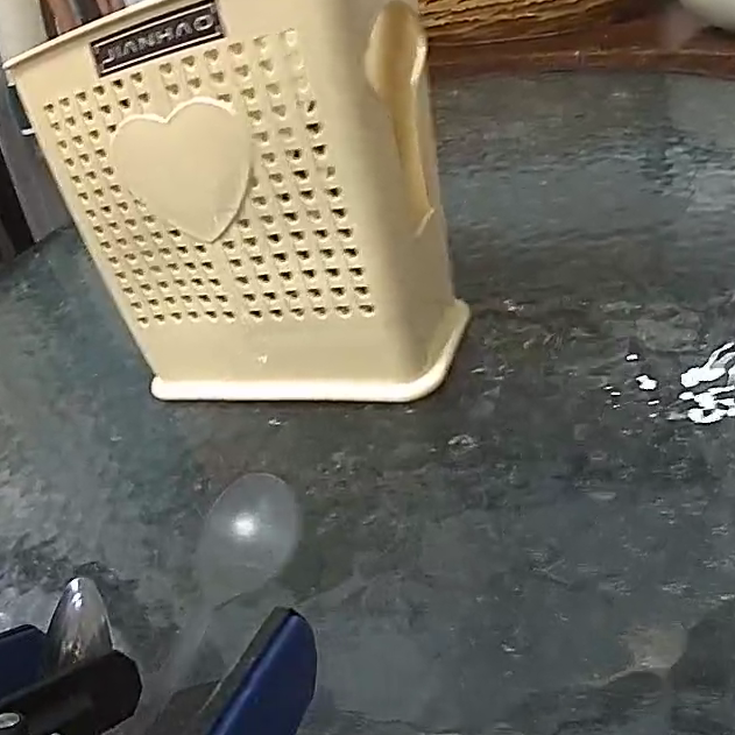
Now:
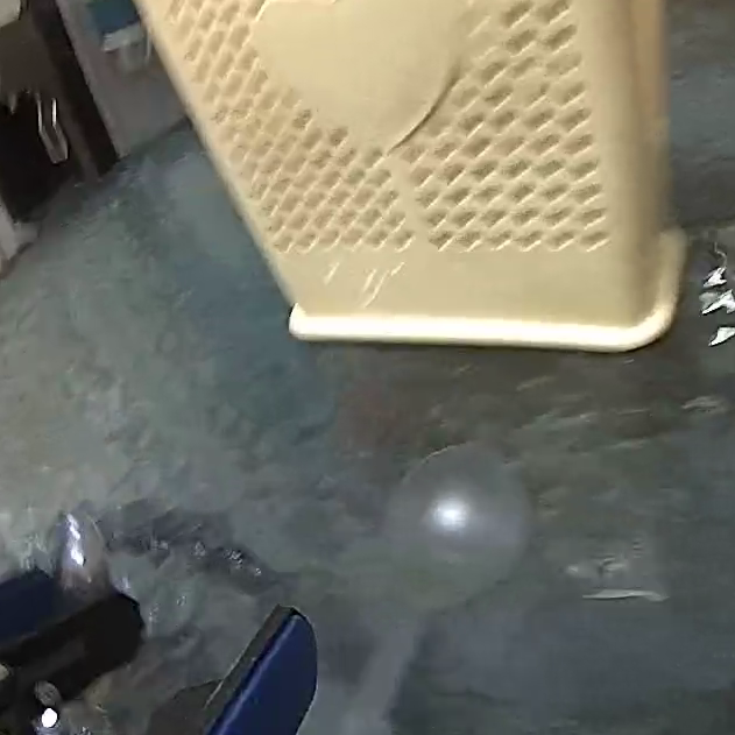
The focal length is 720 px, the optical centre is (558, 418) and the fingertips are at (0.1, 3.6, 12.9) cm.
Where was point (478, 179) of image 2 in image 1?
[275, 267]
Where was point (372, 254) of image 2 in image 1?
[206, 328]
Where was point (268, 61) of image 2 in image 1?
[121, 173]
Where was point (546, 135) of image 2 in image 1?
[319, 230]
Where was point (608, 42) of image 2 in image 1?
[354, 157]
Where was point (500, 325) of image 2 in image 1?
[307, 384]
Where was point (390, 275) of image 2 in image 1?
[221, 345]
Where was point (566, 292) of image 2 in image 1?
[351, 355]
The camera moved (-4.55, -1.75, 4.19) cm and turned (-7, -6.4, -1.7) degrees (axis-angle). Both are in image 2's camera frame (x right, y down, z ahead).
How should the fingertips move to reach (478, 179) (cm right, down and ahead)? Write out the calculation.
Same point in image 1: (275, 267)
Lens distortion: too large to triangulate
Depth by eye ≈ 18.3 cm
Right of the camera ≈ -2.1 cm
Down from the camera ≈ -6.3 cm
Offset = (right, down, depth) - fingertips = (-2.1, -6.3, 18.3) - (0.1, 3.6, 12.9) = (-2.2, -9.9, 5.4) cm
Between the fingers? no
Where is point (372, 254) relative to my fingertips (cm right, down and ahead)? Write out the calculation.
Same point in image 1: (206, 328)
Lens distortion: too large to triangulate
Depth by eye ≈ 21.2 cm
Right of the camera ≈ -5.7 cm
Down from the camera ≈ -5.0 cm
Offset = (right, down, depth) - fingertips = (-5.7, -5.0, 21.2) - (0.1, 3.6, 12.9) = (-5.8, -8.6, 8.3) cm
Between the fingers? no
